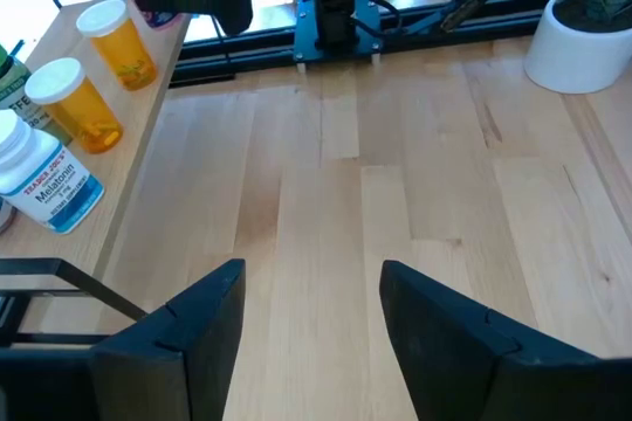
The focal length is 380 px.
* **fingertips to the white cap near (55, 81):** 10.5 in
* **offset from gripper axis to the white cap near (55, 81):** 6.9 in left, 2.1 in up
